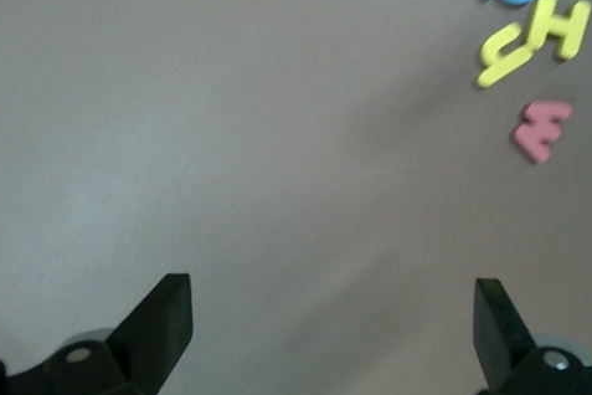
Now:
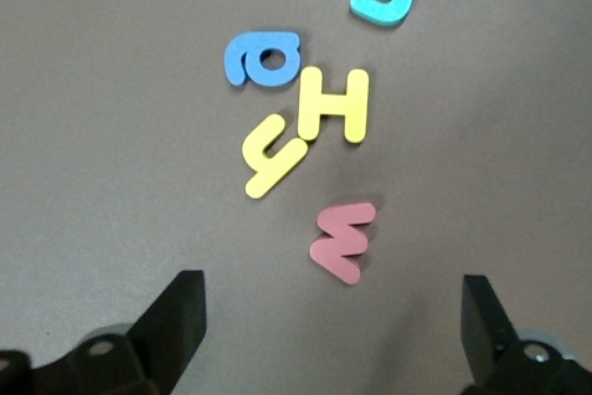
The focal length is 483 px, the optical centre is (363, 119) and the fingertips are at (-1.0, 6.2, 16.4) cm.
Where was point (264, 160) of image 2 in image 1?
[497, 59]
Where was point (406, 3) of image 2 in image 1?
out of view
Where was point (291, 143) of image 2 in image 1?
[520, 49]
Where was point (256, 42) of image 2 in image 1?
out of view
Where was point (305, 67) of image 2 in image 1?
out of view
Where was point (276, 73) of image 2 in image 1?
out of view
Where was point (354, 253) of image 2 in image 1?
[548, 140]
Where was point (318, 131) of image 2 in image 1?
[543, 43]
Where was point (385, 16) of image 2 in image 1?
out of view
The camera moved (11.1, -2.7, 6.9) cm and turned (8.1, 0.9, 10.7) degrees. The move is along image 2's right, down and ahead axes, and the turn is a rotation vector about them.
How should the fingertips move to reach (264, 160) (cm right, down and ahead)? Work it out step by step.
In image 1: (497, 59)
Lens distortion: small
Corrected for the turn = (497, 59) rotated by (-8.1, -0.9, -10.7) degrees = (481, 105)
Disparity in x = 481 - 264 = 217 px
Pixels from centre = 481 - 363 = 118 px
Depth = (focal length * move right - pixels from centre * move ahead) / disparity = (483 * 11.1 - 118 * 6.9) / 217 = (5361.3 - 814.2) / 217 = 4547.1 / 217 = 21.0 cm
Right of the camera = (x - centre x) * depth / focal length = (264 - 363) * 21.0 / 483 = -4.3 cm
Down from the camera = (y - centre y) * depth / focal length = (160 - 119) * 21.0 / 483 = 1.8 cm
Offset = (right, down, depth) - fingertips = (-4.3, 1.8, 21.0) - (-1.0, 6.2, 16.4) = (-3.3, -4.4, 4.6) cm
Between the fingers? no
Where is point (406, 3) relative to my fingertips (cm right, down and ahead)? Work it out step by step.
In image 1: out of view, so can't triangulate
Depth by eye ~ 21.0 cm
Right of the camera = (x - centre x) * depth / focal length = (406 - 363) * 21.0 / 483 = 1.9 cm
Down from the camera = (y - centre y) * depth / focal length = (3 - 119) * 21.0 / 483 = -5.0 cm
Offset = (right, down, depth) - fingertips = (1.9, -5.0, 21.0) - (-1.0, 6.2, 16.4) = (2.9, -11.2, 4.6) cm
Between the fingers? no
